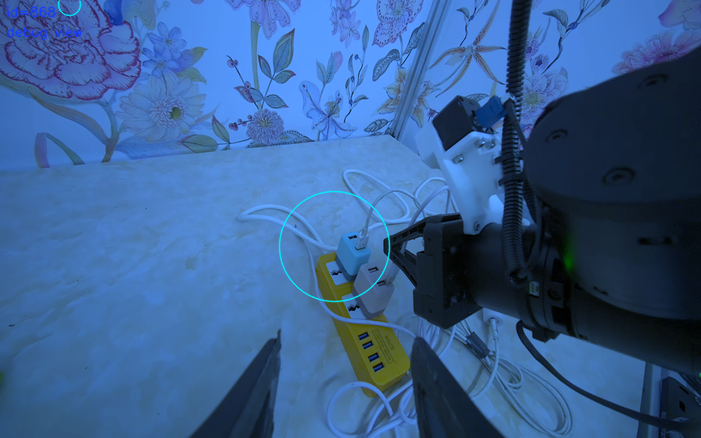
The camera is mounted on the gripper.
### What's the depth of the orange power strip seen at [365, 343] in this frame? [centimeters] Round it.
That's 25cm.

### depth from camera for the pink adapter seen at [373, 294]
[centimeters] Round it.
It's 26cm away.

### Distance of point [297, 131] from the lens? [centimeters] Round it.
I'd estimate 65cm.

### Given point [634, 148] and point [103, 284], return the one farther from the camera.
That would be point [103, 284].

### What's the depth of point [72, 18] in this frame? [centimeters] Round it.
33cm.

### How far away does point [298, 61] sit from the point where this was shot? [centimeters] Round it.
Around 55cm.

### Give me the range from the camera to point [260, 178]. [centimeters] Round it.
48cm, roughly.

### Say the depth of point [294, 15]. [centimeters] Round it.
About 49cm.

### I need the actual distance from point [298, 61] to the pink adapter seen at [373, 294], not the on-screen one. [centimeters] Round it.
Around 51cm.

